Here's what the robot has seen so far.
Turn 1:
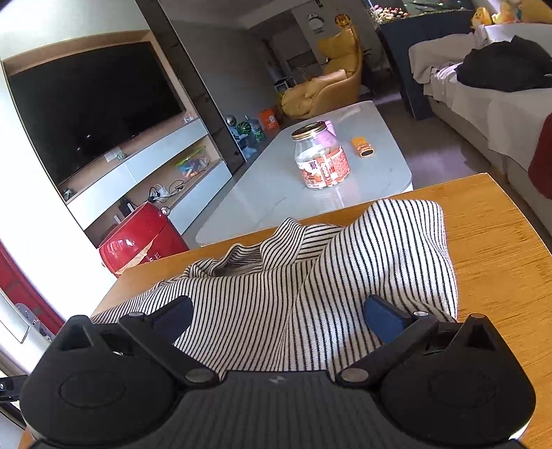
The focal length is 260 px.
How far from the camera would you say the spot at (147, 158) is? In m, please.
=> Its depth is about 1.88 metres.
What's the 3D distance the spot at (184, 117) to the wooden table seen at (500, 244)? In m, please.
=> My estimate is 2.80 metres.
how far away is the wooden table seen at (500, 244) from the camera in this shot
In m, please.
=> Roughly 0.14 metres.
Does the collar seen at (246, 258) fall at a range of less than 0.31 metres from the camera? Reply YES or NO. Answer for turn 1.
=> YES
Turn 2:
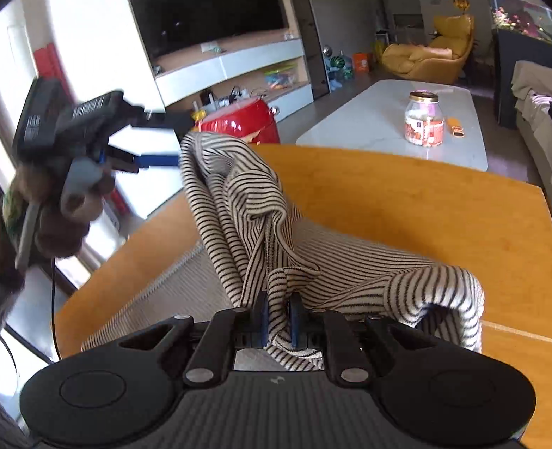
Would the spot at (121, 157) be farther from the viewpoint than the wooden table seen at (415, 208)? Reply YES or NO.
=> NO
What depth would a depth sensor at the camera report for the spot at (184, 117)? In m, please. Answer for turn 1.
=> Somewhere near 2.45 metres.
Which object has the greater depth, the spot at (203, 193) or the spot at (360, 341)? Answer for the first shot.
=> I think the spot at (203, 193).
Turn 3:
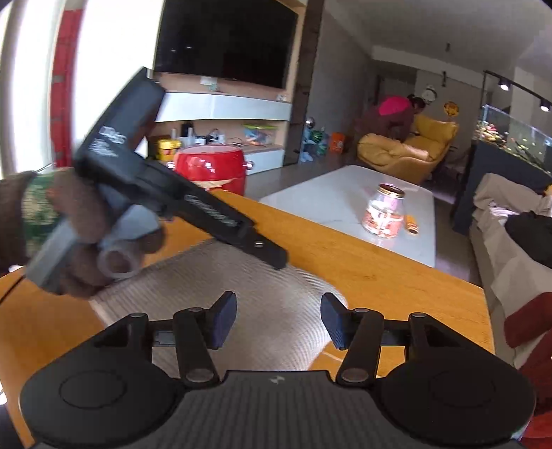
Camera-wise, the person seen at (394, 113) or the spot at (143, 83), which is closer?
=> Going with the spot at (143, 83).
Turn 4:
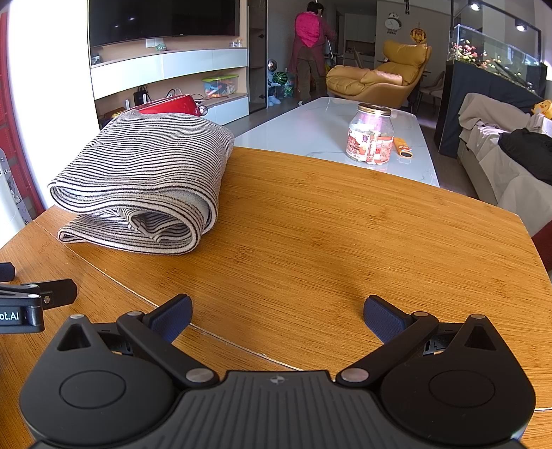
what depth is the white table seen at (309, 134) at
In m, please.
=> Close to 0.81 metres.
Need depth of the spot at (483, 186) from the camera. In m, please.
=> I'd say 1.14 metres.
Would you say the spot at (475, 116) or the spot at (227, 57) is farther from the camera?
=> The more distant is the spot at (227, 57).
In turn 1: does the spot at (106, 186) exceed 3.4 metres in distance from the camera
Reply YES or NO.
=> NO
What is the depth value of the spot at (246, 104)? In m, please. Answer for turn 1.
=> The spot at (246, 104) sits about 3.95 metres away.
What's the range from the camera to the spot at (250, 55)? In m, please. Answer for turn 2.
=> About 1.87 metres.
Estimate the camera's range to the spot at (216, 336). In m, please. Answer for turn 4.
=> It's 0.14 metres away.
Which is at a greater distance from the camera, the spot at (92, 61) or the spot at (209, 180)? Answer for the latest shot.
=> Probably the spot at (92, 61).
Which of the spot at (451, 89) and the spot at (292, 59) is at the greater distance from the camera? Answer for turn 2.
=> The spot at (292, 59) is further.
